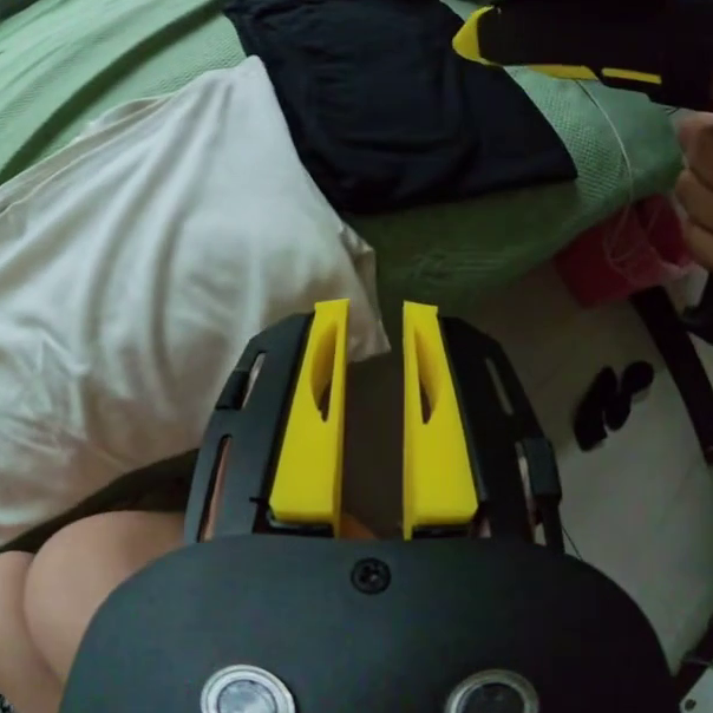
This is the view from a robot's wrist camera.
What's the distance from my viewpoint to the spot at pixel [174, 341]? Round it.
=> The depth is 24 cm.
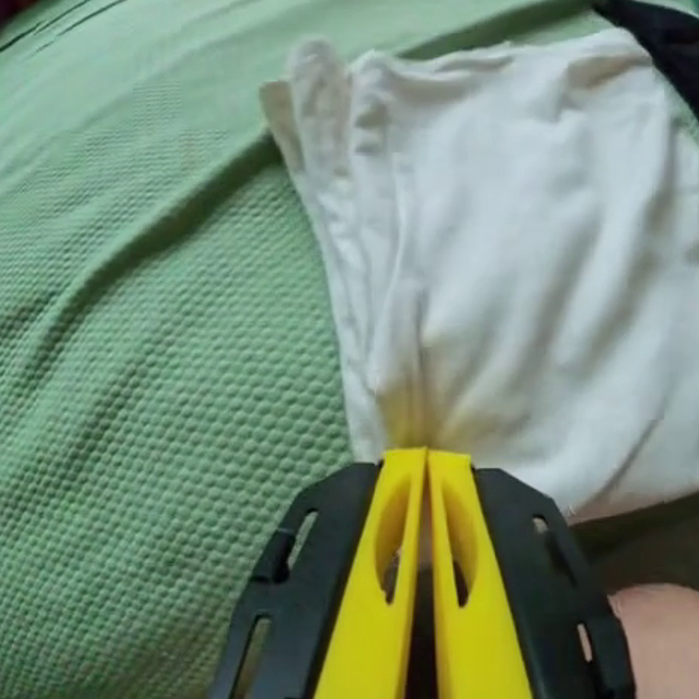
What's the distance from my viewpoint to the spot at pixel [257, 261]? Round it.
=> The depth is 28 cm.
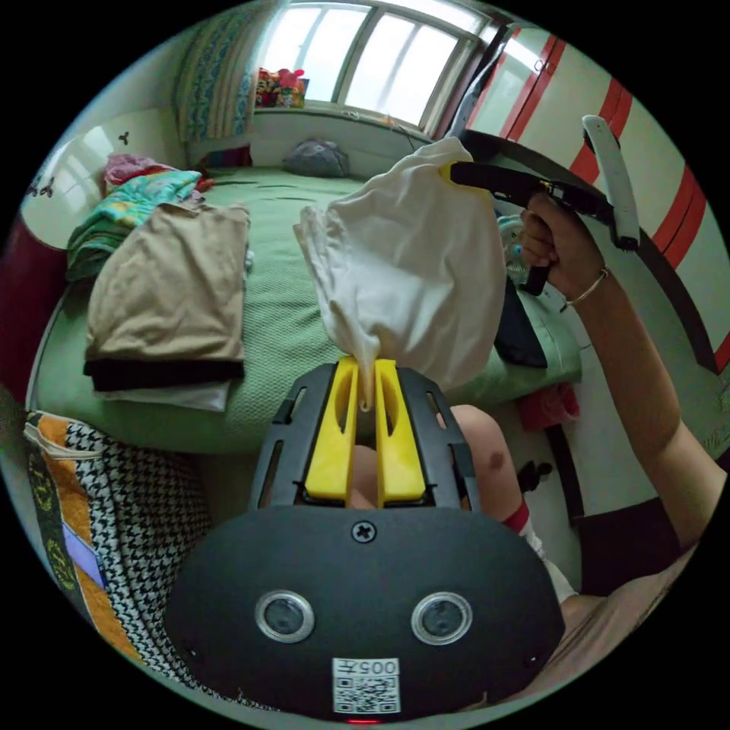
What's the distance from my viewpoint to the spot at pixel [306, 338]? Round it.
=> The depth is 46 cm.
